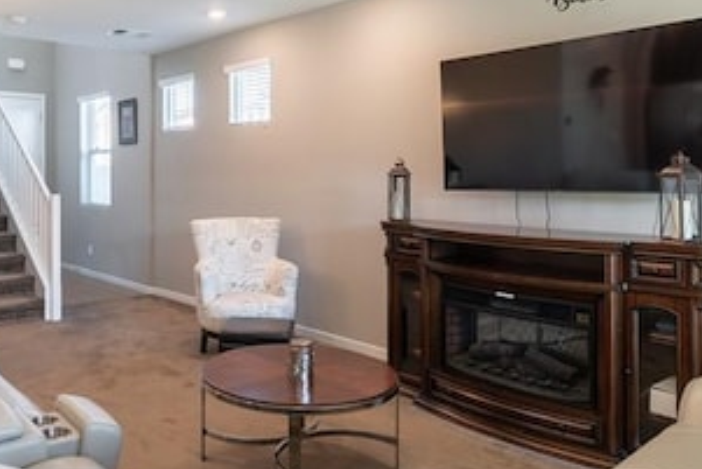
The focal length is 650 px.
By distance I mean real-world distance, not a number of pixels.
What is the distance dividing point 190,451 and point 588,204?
8.25 ft

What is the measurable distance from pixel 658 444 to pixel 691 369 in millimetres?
961

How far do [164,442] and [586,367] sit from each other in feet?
6.88

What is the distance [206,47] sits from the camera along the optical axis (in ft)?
19.9

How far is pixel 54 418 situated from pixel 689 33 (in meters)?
3.20

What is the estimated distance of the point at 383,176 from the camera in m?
4.81

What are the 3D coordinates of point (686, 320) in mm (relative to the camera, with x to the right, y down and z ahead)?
(1384, 346, 3133)

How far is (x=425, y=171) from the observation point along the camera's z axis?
180 inches

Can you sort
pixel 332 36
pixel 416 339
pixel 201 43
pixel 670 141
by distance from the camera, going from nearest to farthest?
pixel 670 141, pixel 416 339, pixel 332 36, pixel 201 43

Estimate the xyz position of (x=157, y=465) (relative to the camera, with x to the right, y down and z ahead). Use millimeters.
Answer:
(-904, 1057, 2958)

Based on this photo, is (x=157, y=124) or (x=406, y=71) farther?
(x=157, y=124)

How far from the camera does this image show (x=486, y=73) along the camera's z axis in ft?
13.0

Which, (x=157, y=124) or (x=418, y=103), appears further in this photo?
(x=157, y=124)

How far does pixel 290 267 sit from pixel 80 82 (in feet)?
16.3

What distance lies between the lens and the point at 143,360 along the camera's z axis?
4.55 m

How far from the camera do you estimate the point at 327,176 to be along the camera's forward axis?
203 inches

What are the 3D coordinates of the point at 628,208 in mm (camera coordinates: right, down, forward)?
(1416, -159, 3764)

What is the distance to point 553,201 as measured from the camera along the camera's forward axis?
13.2 feet

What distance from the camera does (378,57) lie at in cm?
473

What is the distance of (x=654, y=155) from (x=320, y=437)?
84.5 inches

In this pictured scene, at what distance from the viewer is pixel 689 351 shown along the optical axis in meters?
3.14

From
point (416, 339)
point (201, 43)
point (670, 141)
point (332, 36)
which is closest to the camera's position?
point (670, 141)

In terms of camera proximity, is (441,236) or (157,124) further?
(157,124)
